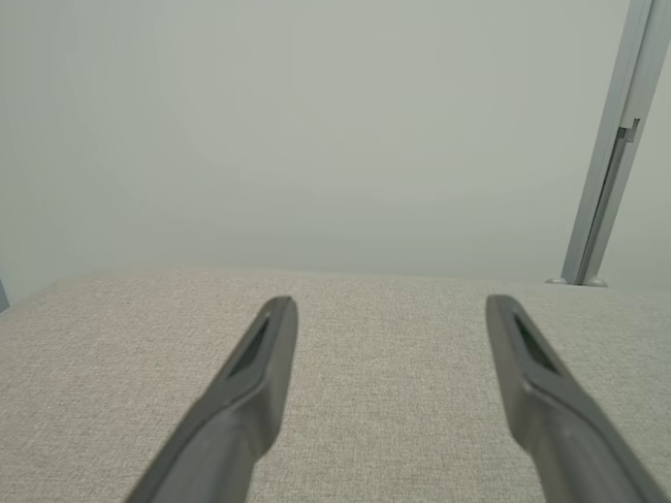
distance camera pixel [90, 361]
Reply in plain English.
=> Close to 344 mm.
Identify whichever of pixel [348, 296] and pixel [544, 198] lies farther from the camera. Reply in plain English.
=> Pixel [544, 198] is farther.
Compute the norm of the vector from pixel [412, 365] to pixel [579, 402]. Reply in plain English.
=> I'd say 261 mm.
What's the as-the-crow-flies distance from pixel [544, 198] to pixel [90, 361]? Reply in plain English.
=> 640 mm
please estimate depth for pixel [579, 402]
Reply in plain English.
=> It's about 69 mm away.
